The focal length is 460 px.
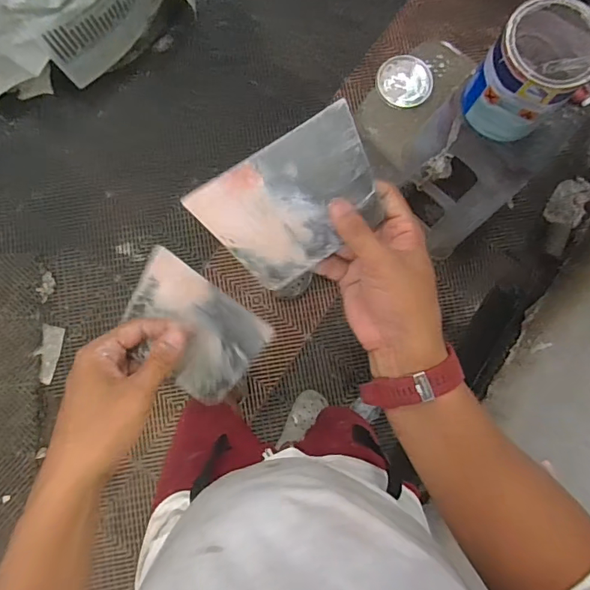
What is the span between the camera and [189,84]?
1.572 m

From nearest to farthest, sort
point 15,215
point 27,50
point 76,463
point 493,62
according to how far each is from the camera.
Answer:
point 76,463 < point 493,62 < point 27,50 < point 15,215

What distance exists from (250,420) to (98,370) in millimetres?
1128

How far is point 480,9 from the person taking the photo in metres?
1.535

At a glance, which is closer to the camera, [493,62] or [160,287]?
[160,287]

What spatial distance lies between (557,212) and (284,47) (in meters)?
1.142

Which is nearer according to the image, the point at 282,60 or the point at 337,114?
the point at 337,114

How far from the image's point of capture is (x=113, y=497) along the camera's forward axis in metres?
1.357

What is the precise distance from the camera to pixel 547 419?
1.128 metres

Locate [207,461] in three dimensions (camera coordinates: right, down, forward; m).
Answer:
(-0.124, 0.236, 0.666)

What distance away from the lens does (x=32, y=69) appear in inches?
48.83

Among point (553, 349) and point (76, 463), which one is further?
point (553, 349)

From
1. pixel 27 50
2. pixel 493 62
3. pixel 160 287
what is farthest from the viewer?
pixel 27 50

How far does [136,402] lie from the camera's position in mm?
363

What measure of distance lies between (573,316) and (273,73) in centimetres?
122.7

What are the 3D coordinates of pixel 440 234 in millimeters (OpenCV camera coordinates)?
(444, -184, 1383)

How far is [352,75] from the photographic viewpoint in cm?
156.3

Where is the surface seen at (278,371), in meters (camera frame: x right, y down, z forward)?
(-0.051, 0.238, 1.457)

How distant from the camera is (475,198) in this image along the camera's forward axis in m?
1.104

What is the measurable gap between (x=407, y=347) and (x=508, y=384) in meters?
1.221

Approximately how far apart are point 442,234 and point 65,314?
47.17 inches

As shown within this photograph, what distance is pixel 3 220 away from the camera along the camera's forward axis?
1.424 m

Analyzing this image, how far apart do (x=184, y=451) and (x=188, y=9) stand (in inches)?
55.76
